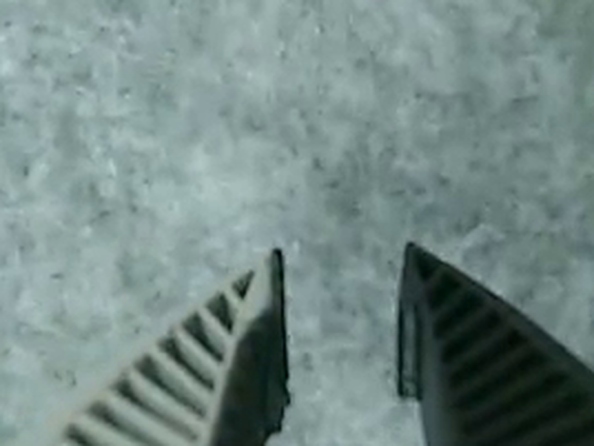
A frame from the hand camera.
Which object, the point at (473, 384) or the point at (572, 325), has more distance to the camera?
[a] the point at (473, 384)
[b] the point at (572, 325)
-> b
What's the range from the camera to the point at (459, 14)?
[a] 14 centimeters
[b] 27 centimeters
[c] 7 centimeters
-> a
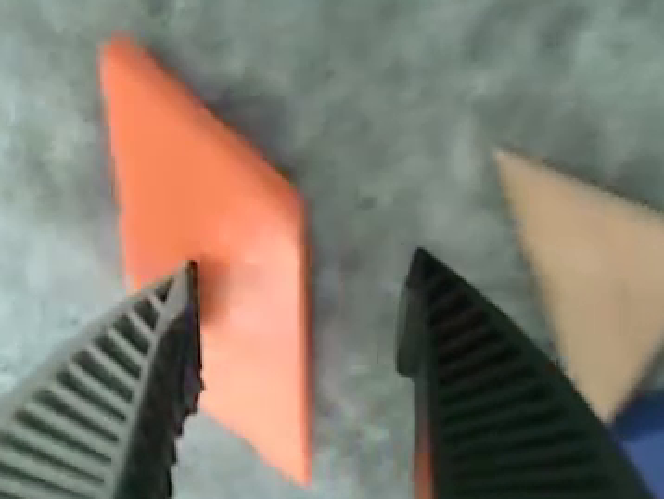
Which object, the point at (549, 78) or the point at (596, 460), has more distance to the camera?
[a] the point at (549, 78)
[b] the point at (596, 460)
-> a
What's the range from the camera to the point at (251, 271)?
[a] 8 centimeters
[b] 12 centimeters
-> b
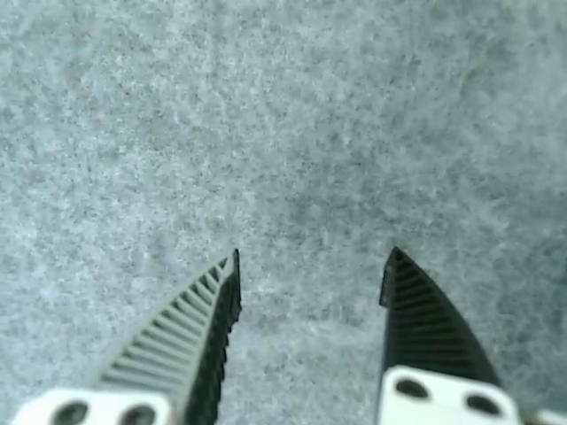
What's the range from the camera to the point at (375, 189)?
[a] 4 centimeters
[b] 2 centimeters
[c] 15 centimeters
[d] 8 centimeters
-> c
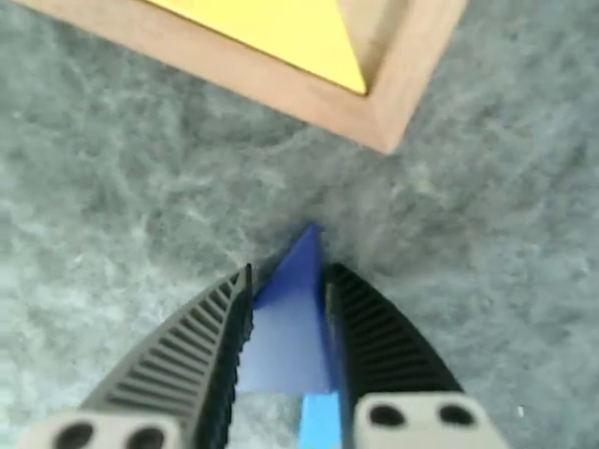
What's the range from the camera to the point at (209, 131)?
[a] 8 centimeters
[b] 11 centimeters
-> b
